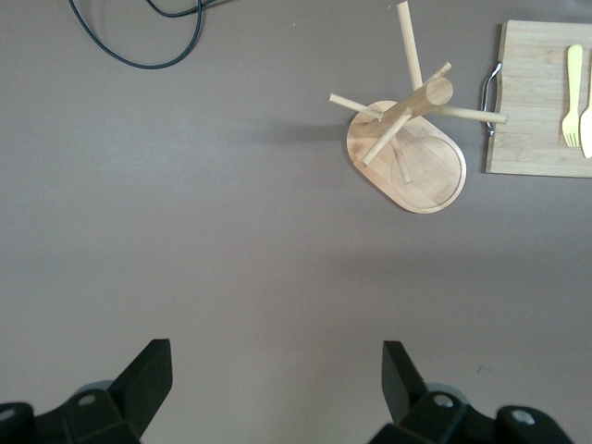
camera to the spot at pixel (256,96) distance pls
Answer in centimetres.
The camera is 59.1 centimetres from the spot at pixel (256,96).
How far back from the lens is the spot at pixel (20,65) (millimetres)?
Maybe 579 millimetres.
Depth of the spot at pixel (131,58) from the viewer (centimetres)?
About 58.1 centimetres from the camera.
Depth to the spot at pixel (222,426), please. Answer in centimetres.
It's roughly 67.5 centimetres from the lens.
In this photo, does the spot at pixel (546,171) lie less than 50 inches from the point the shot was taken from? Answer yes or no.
yes
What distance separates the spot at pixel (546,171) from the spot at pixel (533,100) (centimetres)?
About 11.9 centimetres, straight-line.
